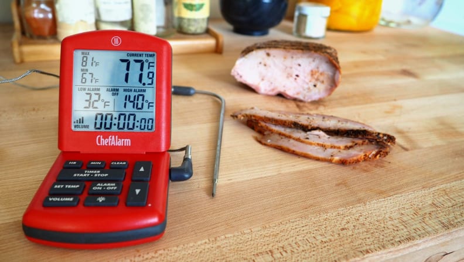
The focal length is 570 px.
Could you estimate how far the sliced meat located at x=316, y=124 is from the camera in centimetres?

43.1 cm

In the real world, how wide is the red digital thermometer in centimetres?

7.0 cm

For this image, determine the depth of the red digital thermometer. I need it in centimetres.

36.5 cm

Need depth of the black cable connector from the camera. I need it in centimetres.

36.1 cm

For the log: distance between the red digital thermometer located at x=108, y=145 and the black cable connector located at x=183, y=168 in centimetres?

5.0 cm

